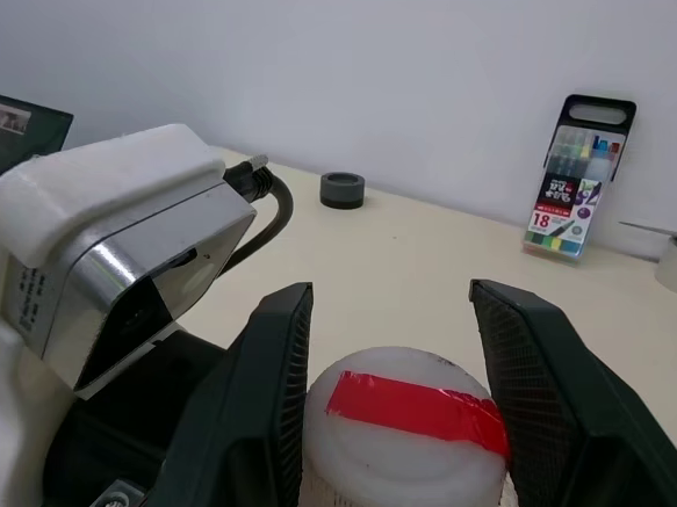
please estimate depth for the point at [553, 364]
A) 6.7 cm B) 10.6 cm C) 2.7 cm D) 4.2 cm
A)

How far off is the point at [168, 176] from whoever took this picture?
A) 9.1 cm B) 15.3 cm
A)

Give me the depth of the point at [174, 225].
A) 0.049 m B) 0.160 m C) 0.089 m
C)

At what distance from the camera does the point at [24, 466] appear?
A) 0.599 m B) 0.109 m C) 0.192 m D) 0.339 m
B)

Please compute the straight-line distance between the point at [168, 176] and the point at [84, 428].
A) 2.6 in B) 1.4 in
A)

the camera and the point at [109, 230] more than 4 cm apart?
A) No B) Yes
B)

